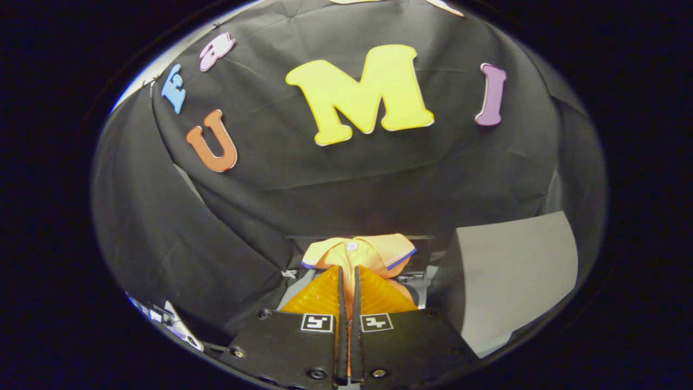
How far away does the point at (491, 207) sit from the point where this was shot? No need to be exact. 65 centimeters
What's the distance from my viewpoint to the orange polo shirt at (359, 254)? No need to be exact. 15 centimeters
Quick one: depth of the point at (341, 151)? No need to be exact. 53 centimeters
In this image, which is closer: the point at (345, 87) or the point at (446, 170)? The point at (345, 87)
Work out how far the orange polo shirt at (359, 254) is from the point at (341, 151). No need to be exact. 44 centimeters
How far apart, point to point, are the point at (367, 135) and the point at (345, 87)? No need to be exact. 18 centimeters
